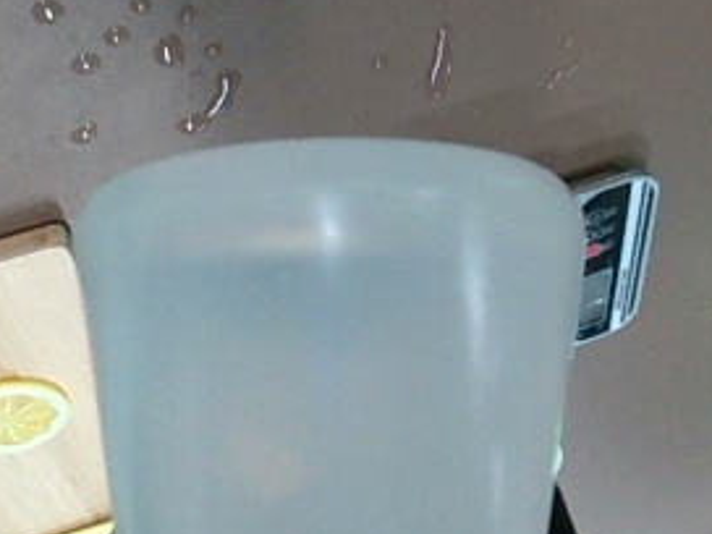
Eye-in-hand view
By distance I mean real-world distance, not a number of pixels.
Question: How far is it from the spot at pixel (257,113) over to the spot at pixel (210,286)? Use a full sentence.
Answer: The distance separating the spot at pixel (257,113) and the spot at pixel (210,286) is roughly 13.4 inches.

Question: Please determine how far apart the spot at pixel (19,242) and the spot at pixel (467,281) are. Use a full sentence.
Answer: The straight-line distance between the spot at pixel (19,242) and the spot at pixel (467,281) is 14.5 inches.

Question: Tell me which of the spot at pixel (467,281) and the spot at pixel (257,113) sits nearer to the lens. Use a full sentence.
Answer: Between the spot at pixel (467,281) and the spot at pixel (257,113), the one more in the foreground is the spot at pixel (467,281).

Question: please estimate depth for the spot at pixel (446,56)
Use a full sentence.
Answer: Seen from the camera, the spot at pixel (446,56) lies at a depth of 18.0 inches.

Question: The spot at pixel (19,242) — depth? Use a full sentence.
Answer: The spot at pixel (19,242) appears at a camera distance of 17.7 inches.

